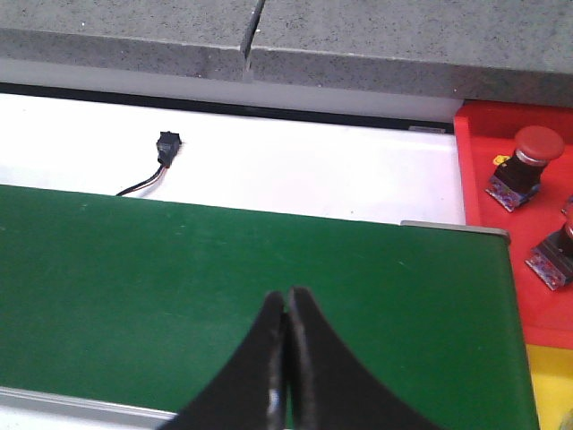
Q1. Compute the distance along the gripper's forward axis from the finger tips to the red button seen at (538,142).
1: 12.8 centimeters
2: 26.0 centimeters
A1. 2

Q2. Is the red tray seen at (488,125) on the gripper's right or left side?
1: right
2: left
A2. 1

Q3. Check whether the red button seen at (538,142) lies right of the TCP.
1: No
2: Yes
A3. 2

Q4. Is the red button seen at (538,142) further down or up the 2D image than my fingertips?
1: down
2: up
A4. 2

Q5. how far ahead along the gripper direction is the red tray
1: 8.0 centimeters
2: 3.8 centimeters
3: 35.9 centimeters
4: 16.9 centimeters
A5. 3

